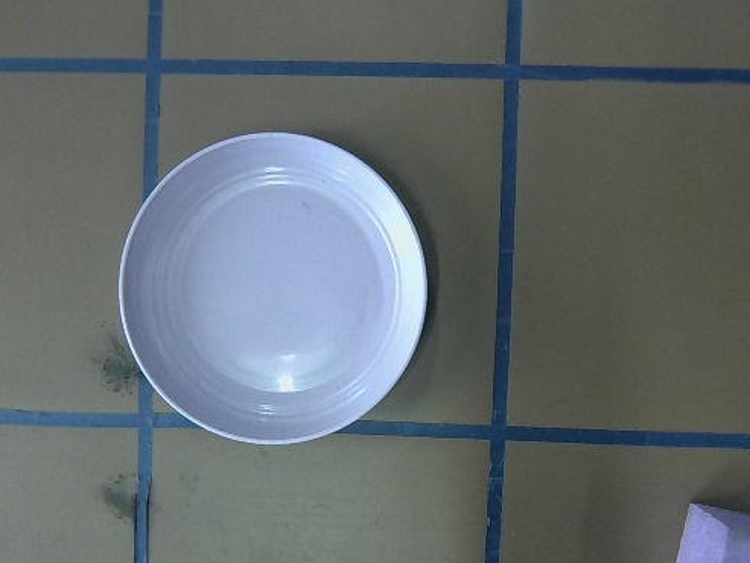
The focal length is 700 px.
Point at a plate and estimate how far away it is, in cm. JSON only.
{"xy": [273, 280], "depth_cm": 46.5}
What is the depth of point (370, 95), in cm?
46.2
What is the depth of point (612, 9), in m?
0.45
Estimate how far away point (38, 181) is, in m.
0.47
